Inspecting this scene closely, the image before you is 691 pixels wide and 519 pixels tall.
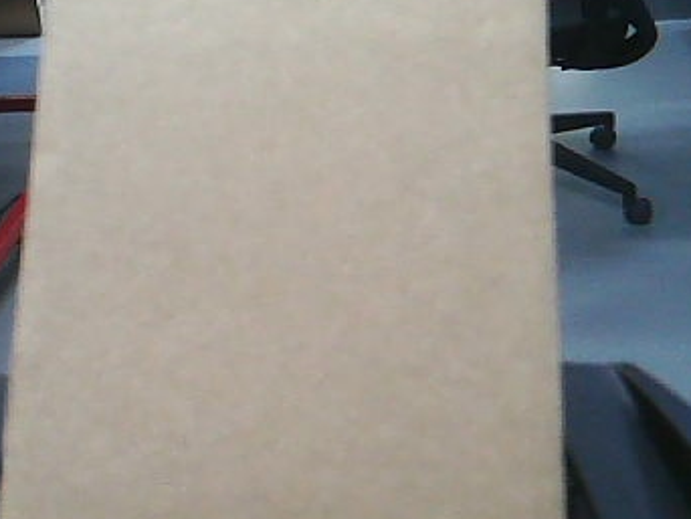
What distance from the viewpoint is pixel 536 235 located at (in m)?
0.09

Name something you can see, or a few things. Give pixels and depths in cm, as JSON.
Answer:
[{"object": "cardboard box", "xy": [287, 217], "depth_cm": 8.5}]

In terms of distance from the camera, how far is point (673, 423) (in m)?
0.10

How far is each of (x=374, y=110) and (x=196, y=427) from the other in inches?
1.21

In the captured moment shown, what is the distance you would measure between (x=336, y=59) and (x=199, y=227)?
0.02 metres

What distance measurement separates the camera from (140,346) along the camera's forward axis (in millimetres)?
83

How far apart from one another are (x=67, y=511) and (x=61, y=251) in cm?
2.2

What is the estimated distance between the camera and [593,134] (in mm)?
2502

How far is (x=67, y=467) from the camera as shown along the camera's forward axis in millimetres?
84

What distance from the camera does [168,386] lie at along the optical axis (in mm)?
83

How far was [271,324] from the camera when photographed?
3.30 inches

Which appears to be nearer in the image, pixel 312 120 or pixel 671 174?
pixel 312 120

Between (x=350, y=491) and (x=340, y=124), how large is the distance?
0.03 meters

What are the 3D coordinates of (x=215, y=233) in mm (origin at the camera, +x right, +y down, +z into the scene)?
(-11, -2, 84)

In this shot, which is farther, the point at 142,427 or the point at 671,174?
the point at 671,174

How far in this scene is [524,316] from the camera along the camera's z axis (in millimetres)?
85

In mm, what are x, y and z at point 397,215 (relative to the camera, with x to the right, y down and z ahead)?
(4, -4, 85)

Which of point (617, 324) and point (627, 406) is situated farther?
point (617, 324)
